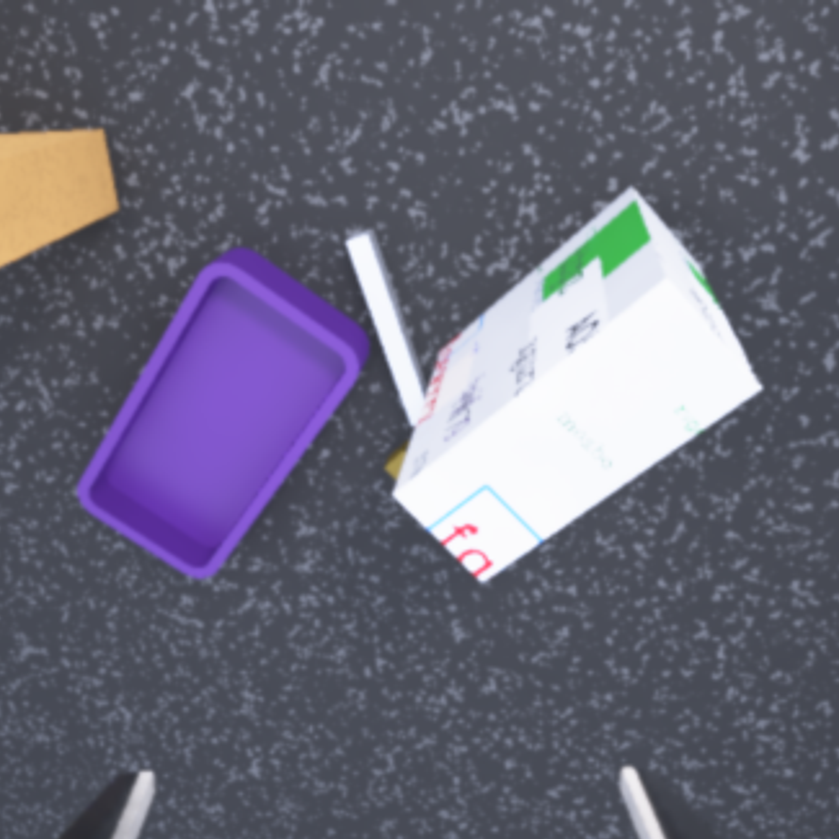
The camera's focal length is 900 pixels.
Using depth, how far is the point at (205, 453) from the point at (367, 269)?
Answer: approximately 5.3 inches
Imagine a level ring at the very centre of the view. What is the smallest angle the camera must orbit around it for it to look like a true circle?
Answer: approximately 26°
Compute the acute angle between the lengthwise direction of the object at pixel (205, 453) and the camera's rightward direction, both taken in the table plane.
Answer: approximately 55°
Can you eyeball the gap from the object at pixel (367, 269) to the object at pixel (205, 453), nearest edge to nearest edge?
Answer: approximately 0.4 inches
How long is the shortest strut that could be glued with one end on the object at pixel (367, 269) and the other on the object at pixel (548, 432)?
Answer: approximately 0.5 inches
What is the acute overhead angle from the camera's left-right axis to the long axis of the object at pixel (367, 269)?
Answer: approximately 72°
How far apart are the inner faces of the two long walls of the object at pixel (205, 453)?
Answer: approximately 2.8 inches
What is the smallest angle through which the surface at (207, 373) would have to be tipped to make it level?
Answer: approximately 0°
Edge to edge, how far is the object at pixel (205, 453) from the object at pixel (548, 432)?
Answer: approximately 1.3 inches
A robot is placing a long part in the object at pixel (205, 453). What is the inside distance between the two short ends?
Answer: approximately 5.9 inches
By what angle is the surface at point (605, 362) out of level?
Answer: approximately 0°
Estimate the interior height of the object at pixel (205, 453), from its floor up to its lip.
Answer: approximately 0.8 inches
